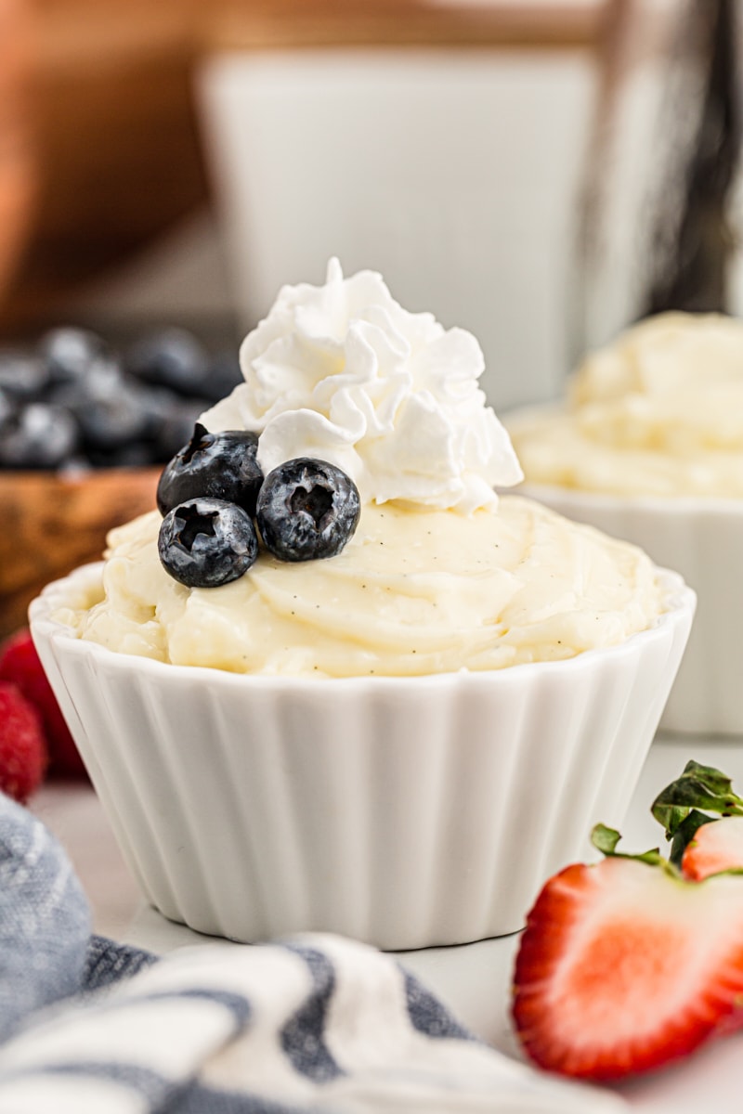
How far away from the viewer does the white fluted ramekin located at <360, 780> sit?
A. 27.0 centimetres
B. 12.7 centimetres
A
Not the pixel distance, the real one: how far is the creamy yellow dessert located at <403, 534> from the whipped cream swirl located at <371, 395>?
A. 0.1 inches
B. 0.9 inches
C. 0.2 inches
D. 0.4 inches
B
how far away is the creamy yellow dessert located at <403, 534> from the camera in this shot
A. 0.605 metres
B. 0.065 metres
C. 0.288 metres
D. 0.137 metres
C
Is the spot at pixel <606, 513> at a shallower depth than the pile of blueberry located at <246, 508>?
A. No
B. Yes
A
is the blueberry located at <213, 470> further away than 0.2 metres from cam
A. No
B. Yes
B
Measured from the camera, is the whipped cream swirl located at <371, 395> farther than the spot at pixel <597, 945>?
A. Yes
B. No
A
